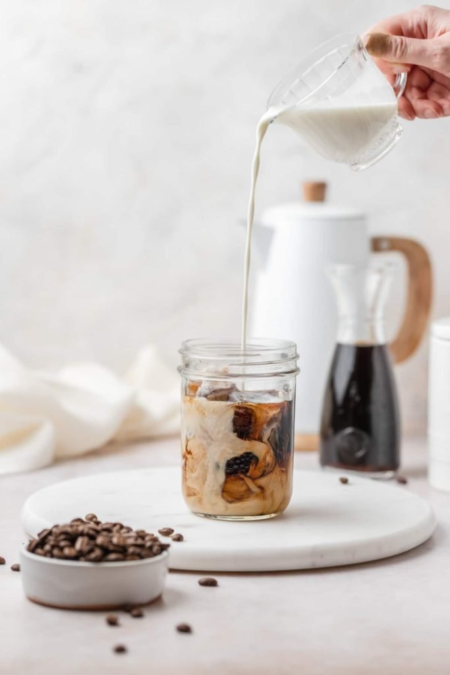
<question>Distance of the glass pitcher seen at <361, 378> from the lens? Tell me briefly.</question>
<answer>About 1150 millimeters.</answer>
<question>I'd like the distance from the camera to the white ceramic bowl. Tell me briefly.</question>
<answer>Somewhere near 817 millimeters.</answer>
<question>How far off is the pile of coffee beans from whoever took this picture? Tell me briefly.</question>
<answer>Somewhere near 833 millimeters.</answer>
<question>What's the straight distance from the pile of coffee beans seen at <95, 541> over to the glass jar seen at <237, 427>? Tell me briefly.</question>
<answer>About 138 millimeters.</answer>
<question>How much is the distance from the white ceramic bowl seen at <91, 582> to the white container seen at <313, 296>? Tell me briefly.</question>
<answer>About 466 millimeters apart.</answer>
